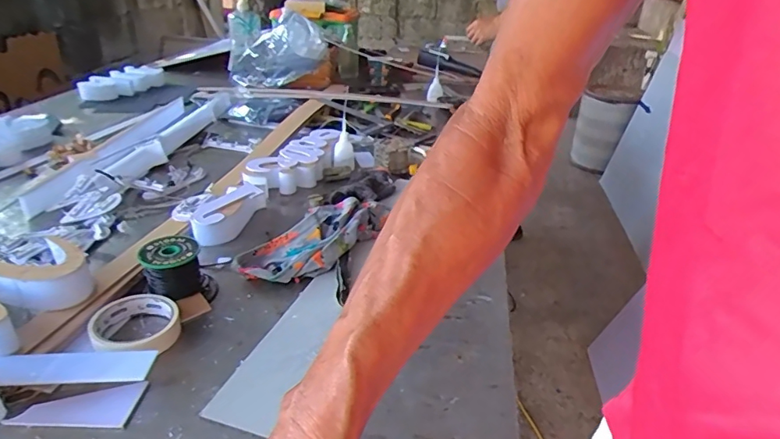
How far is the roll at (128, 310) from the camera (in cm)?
56.0
